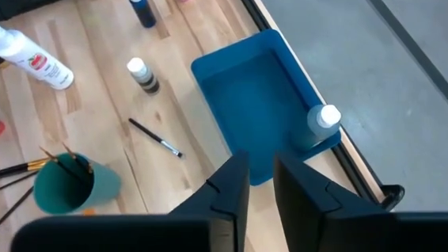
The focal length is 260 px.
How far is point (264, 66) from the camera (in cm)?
55.1
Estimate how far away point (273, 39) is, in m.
0.521
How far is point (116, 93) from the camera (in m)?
0.527
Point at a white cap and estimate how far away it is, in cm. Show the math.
Position in the image: (330, 116)
Edges: (320, 125), (336, 108)
Apparent size = √((336 - 320)² + (125 - 108)²) = 23 px
Physical size ≈ 3.2 cm
Depth = focal length × physical size / apparent size = 260 × 3.2 / 23 = 36.2 cm
